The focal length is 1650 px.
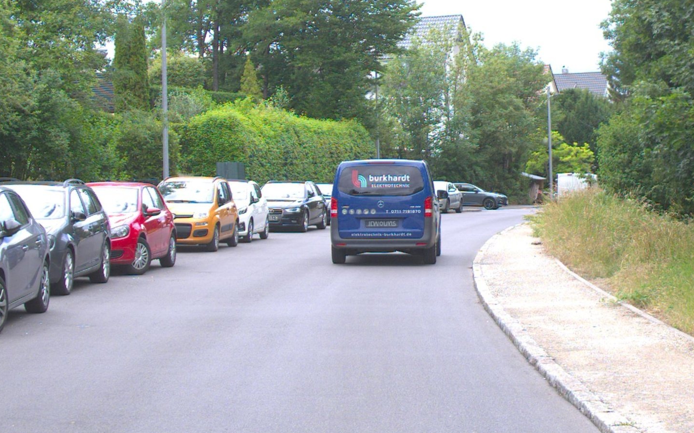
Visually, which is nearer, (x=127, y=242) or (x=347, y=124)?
(x=127, y=242)

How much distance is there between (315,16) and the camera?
71.2m

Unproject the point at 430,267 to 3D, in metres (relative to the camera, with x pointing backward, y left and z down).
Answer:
(-27.93, -1.41, 0.86)

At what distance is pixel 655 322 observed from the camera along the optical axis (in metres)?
16.5

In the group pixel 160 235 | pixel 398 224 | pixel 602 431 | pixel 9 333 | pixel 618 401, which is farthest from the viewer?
pixel 398 224

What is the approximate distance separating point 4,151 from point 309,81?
41.7m

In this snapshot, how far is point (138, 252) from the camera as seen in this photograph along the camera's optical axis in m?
25.5

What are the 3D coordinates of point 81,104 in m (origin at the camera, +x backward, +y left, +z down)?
(-35.27, 5.66, -2.39)

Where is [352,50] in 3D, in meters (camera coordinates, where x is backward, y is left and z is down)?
(-73.62, -0.24, -7.37)

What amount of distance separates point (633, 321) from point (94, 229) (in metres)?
8.29

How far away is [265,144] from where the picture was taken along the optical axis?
2151 inches

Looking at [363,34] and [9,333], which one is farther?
[363,34]

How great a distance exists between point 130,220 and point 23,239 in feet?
30.7

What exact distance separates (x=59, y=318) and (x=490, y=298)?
235 inches

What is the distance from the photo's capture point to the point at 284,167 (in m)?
57.1

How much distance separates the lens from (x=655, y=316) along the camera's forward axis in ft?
55.4

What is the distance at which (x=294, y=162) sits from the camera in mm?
58610

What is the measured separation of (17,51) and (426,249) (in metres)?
7.92

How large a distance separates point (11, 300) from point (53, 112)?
15.6 metres

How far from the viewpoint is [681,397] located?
11.2m

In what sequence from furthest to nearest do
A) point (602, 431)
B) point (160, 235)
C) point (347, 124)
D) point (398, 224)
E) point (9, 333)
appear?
point (347, 124) → point (398, 224) → point (160, 235) → point (9, 333) → point (602, 431)

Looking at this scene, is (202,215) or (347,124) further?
(347,124)

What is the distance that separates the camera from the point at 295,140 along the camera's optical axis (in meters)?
59.1
